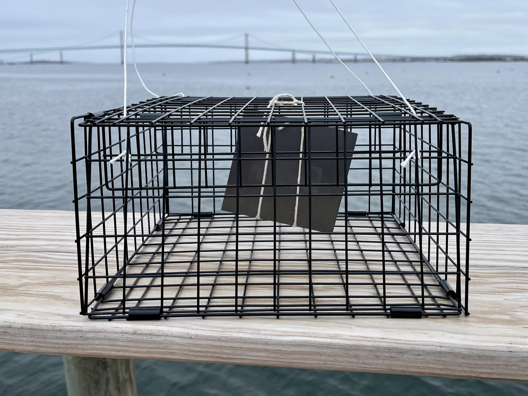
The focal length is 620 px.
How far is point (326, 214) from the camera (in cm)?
51.6
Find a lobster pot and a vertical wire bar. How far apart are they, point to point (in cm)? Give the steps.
Lobster pot: pixel (273, 210), depth ~ 53.0 cm
Vertical wire bar: pixel (76, 215), depth ~ 43.0 cm
Gap in the image plane ~ 13.3 cm
Depth gap = 53.0 - 43.0 = 10.0 cm
Straight-line distance = sqrt(gap in the image plane**2 + depth gap**2) = sqrt(13.3**2 + 10.0**2) = 16.6 cm
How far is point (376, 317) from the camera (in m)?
0.45
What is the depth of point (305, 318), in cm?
45.3
